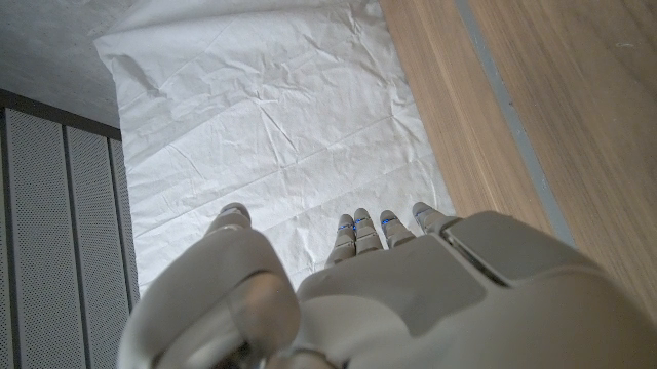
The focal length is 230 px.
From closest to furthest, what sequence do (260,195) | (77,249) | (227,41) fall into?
1. (260,195)
2. (227,41)
3. (77,249)

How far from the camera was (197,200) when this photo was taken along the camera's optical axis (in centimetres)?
61.3

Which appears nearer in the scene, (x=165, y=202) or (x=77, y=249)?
(x=165, y=202)

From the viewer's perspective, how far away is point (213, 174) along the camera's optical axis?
611 millimetres

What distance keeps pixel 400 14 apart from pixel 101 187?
5.398 ft

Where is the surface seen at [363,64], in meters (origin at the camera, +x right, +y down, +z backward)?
(0.081, -0.288, -0.540)

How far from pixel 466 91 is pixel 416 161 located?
0.695 feet

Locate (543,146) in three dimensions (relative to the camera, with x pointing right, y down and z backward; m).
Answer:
(0.189, -0.040, -0.201)

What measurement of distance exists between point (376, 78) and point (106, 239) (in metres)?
1.53

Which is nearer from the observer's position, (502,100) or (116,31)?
(502,100)

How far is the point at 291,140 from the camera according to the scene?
571mm

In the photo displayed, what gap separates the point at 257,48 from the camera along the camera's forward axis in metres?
0.61

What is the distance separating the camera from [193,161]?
2.064 feet

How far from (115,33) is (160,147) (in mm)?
430

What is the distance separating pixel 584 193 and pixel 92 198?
5.825 feet

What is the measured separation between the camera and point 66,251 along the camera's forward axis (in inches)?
41.17

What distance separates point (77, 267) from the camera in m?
1.06

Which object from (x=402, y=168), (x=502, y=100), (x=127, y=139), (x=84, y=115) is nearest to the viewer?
(x=502, y=100)

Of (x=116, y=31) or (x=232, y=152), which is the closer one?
(x=232, y=152)

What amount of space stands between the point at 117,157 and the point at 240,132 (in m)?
1.32

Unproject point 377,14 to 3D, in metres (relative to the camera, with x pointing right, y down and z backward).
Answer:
(0.116, -0.405, -0.553)

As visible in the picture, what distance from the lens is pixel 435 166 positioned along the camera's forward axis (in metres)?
0.49

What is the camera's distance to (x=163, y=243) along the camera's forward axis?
2.042ft
